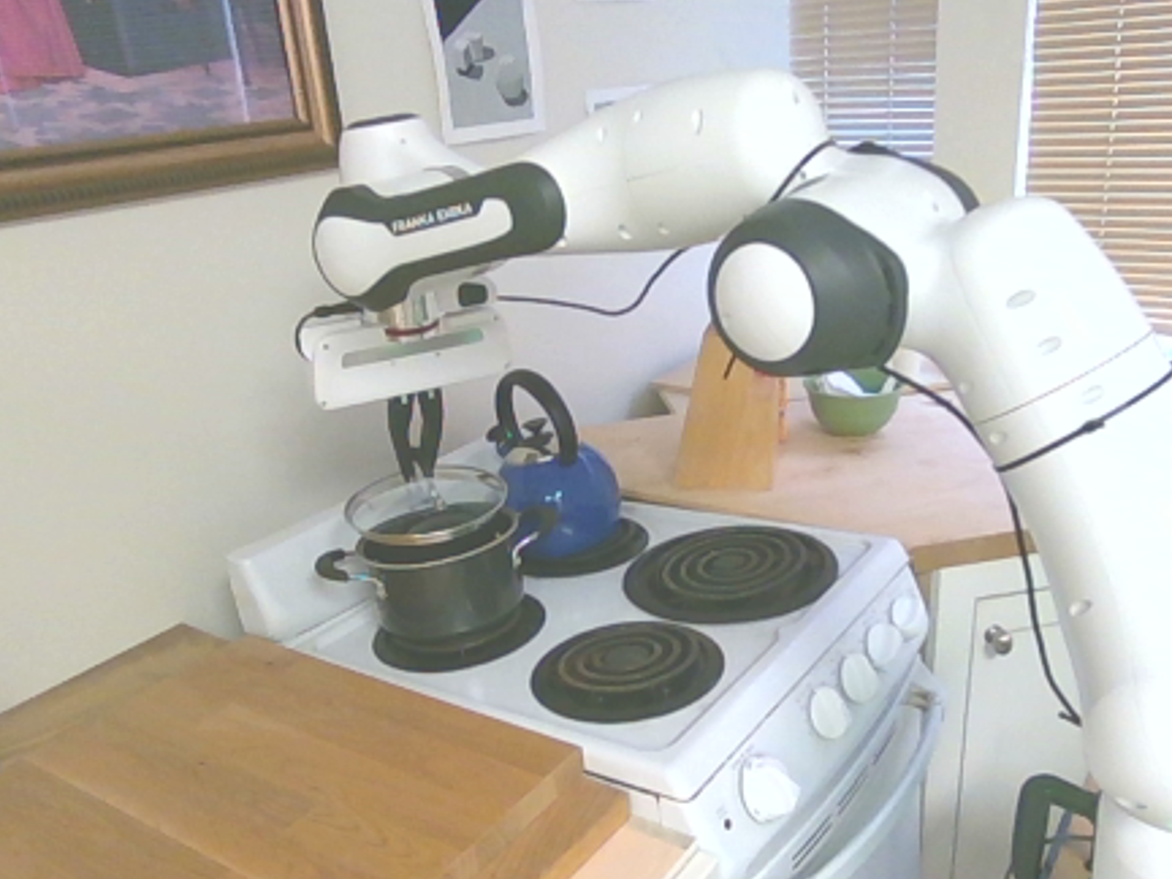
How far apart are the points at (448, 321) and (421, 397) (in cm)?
8.6
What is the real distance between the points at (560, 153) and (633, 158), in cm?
6.1
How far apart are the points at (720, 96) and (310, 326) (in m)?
0.482
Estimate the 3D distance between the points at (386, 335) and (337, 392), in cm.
7.1
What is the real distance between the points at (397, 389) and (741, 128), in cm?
49.7
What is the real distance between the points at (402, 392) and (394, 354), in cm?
4.0
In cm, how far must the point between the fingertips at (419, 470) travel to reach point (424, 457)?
2.2
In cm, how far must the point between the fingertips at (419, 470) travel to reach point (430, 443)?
3.6
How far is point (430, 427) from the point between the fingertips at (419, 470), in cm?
5.4
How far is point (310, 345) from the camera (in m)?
0.996
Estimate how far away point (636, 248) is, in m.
0.772
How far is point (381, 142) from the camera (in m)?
0.920
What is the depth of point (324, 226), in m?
0.850
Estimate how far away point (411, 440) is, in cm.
109.3
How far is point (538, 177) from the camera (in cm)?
74.1
